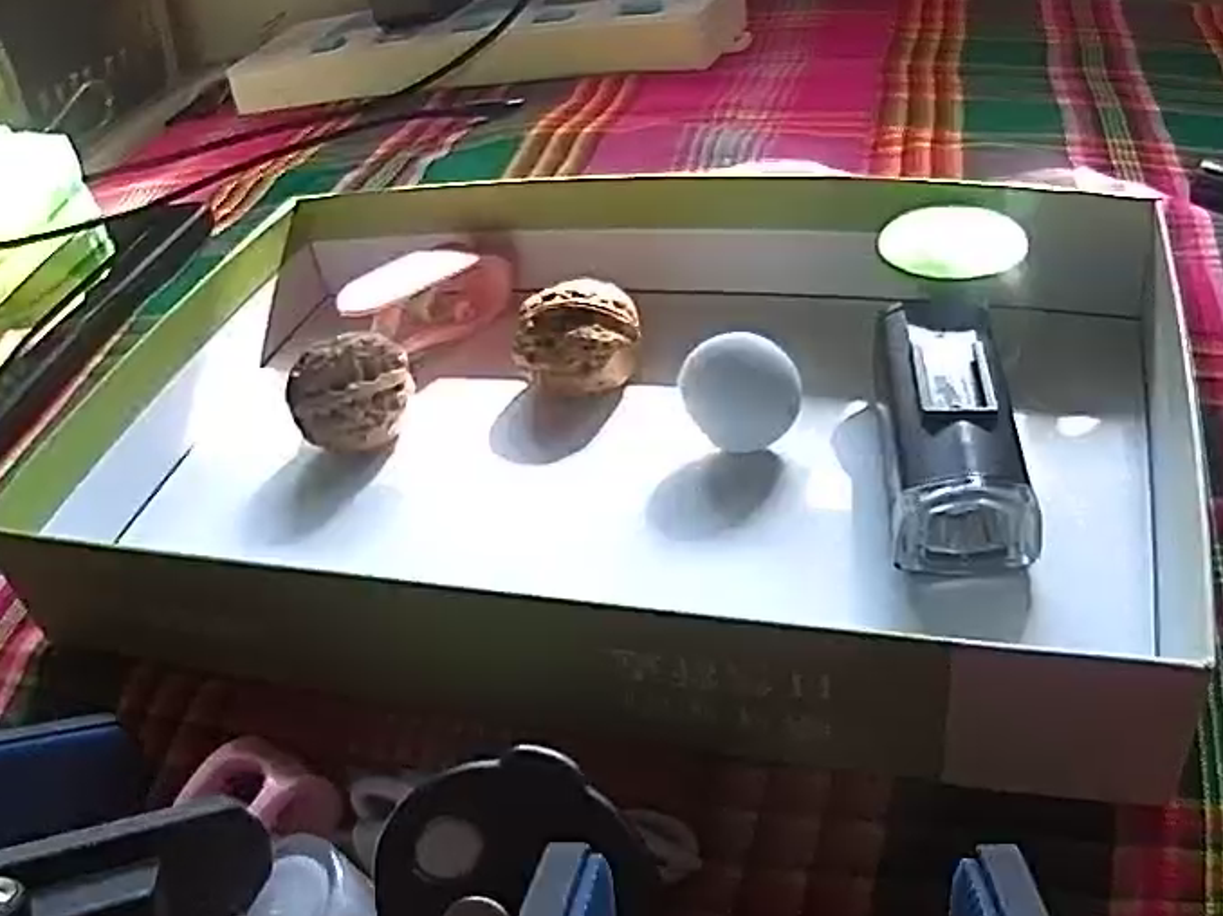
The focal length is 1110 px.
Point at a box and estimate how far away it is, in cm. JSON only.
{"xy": [653, 612], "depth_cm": 15.9}
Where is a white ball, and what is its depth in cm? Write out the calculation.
Position in the image: (735, 383)
Opposite edges: (698, 346), (783, 432)
Size in pixels = sqrt((783 - 698)^2 + (432 - 346)^2) = 121 px
Actual size ≈ 2.5 cm
Depth = focal length * actual size / size in pixels = 1110 * 2.5 / 121 = 22.9 cm
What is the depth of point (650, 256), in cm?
28.1
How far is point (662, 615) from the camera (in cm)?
16.0
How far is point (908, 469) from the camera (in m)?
0.20
